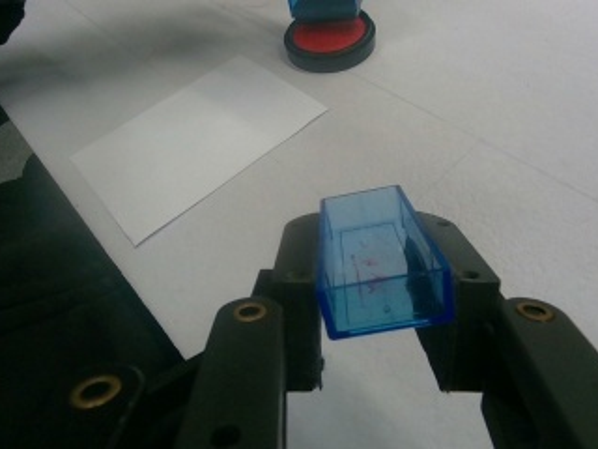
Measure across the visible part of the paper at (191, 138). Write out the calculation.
Real size ~ 14.5 cm
Edges: (103, 201), (278, 78)
Apparent size = sqrt((278 - 103)**2 + (201 - 78)**2) = 214 px
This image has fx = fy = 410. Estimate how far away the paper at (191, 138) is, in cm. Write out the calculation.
Distance = focal length * real size / apparent size = 410 * 14.5 / 214 = 27.8 cm
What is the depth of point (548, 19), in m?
0.301
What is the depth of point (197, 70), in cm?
31.7
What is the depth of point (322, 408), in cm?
17.0
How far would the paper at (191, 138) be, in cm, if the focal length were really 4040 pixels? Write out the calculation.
Distance = focal length * real size / apparent size = 4040 * 14.5 / 214 = 273.7 cm
